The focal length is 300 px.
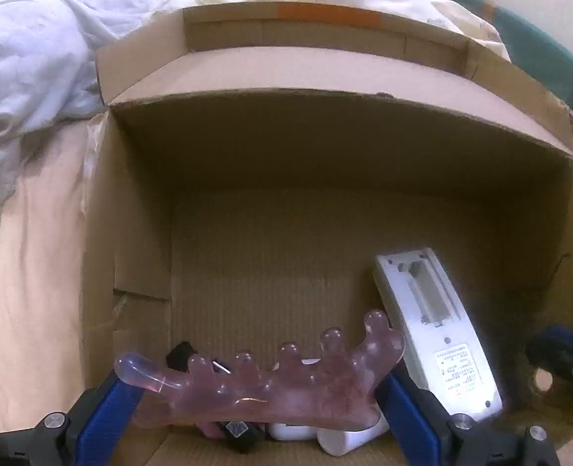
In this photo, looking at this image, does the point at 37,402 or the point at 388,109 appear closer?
the point at 388,109

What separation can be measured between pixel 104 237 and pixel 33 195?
0.915 ft

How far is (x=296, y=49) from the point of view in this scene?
22.1 cm

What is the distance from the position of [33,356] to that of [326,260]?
0.247m

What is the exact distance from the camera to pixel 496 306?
0.200 meters

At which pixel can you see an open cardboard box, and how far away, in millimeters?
(144, 193), 152 millimeters

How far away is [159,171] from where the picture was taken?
0.555 ft

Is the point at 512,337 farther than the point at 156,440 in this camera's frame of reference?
Yes

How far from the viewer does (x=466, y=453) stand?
0.166ft

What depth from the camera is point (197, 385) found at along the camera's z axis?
0.282 ft

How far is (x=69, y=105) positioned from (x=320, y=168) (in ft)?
1.293

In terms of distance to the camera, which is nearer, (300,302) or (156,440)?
(156,440)

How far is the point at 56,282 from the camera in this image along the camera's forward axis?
0.208 meters

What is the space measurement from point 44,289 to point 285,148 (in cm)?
23.5

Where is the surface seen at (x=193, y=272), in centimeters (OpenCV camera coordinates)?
(-6.2, 2.5, 19.4)

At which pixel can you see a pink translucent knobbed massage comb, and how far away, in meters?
(262, 385), 0.088 meters

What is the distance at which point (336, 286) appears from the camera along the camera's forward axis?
0.198 m

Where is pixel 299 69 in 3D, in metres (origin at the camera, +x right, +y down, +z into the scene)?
(0.008, -0.086, 0.144)

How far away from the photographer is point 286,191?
0.696 feet
